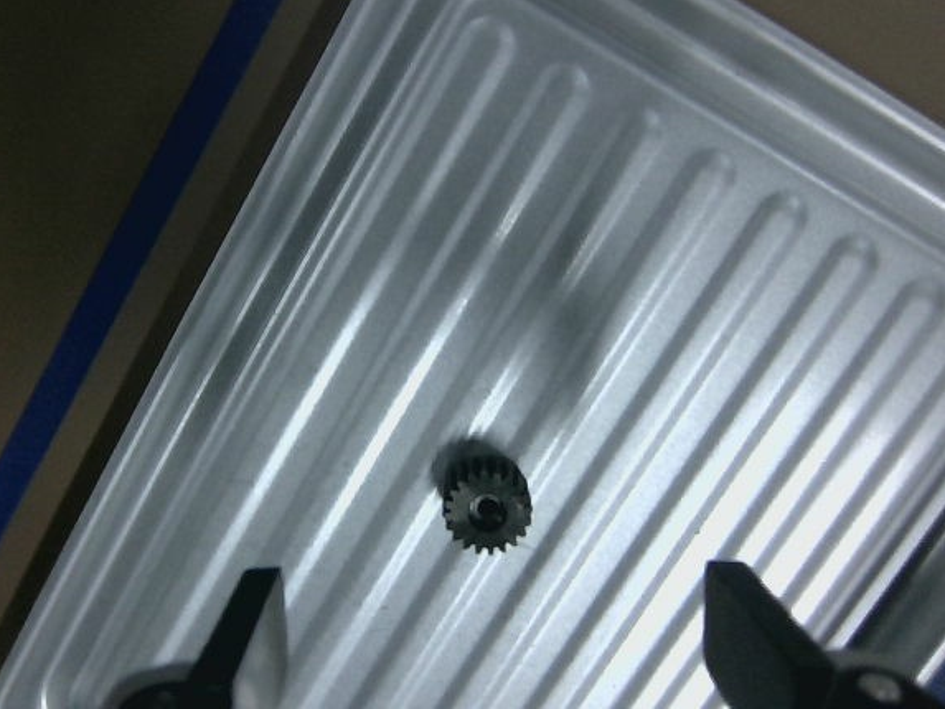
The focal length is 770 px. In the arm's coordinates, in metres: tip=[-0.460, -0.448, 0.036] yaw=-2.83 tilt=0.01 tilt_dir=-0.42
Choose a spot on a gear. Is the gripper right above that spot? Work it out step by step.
Gear: pixel (487, 510)
Going straight down, the gripper lands at: (483, 535)
Gap right in the picture ≈ 0.001 m
Gap up in the picture ≈ 0.005 m
Picture right, in the arm's axes = (cos(yaw), sin(yaw)) = (cos(-2.83), sin(-2.83)) = (-0.952, -0.307)
Picture up, in the arm's axes = (-sin(yaw), cos(yaw)) = (0.307, -0.952)
Move = gap right × picture right + gap up × picture up = 0.001 × (-0.952, -0.307) + 0.005 × (0.307, -0.952) = (0.001, -0.005) m
Goal = tip + move = (-0.460, -0.448) + (0.001, -0.005) = (-0.459, -0.453) m
Length of the move = √(0.001² + (-0.005)²) = 0.005 m
Lined up (within 0.02 m)? 0.005 < 0.02, so yes
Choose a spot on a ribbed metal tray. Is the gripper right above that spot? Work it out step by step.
Ribbed metal tray: pixel (571, 215)
Going straight down, the gripper lands at: (483, 535)
Gap right in the picture ≈ 0.023 m
Gap up in the picture ≈ 0.079 m
Picture right, in the arm's axes = (cos(yaw), sin(yaw)) = (cos(-2.83), sin(-2.83)) = (-0.952, -0.307)
Picture up, in the arm's axes = (-sin(yaw), cos(yaw)) = (0.307, -0.952)
Move = gap right × picture right + gap up × picture up = 0.023 × (-0.952, -0.307) + 0.079 × (0.307, -0.952) = (0.002, -0.082) m
Goal = tip + move = (-0.460, -0.448) + (0.002, -0.082) = (-0.458, -0.530) m
Length of the move = √(0.002² + (-0.082)²) = 0.082 m
Lined up (within 0.02 m)? 0.082 ≥ 0.02, so no
